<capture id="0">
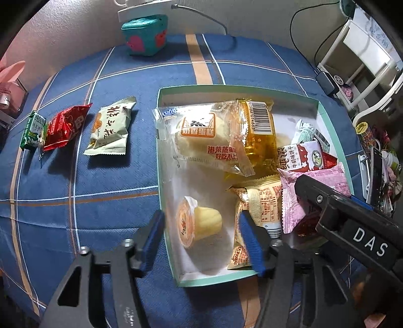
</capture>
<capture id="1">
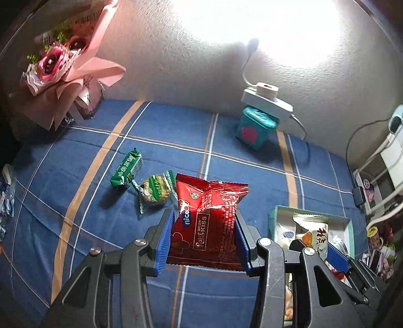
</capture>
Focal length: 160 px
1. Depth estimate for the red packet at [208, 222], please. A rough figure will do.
106 mm, roughly.
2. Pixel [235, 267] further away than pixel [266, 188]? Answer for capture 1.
nope
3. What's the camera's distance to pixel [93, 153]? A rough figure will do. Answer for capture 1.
The depth is 289 mm.
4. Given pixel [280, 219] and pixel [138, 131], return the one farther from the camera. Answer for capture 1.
Looks like pixel [138, 131].
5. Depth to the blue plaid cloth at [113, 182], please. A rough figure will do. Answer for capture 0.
Its depth is about 169 mm.
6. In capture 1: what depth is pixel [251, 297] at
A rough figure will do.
Around 188 mm.
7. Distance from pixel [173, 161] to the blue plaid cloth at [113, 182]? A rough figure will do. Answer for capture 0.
About 82 mm, straight-line.
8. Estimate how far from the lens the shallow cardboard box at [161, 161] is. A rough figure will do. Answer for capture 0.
Approximately 153 mm.
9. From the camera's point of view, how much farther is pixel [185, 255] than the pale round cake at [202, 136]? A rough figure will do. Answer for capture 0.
Around 24 mm, I think.
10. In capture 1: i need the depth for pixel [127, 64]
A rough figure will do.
310 mm or so.
